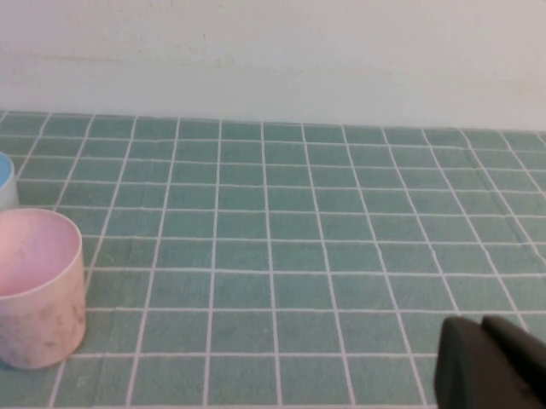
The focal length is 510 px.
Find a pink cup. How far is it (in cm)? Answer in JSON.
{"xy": [37, 289], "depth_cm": 26.8}
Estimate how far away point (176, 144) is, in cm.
51.5
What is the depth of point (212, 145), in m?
0.519
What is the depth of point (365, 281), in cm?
39.4
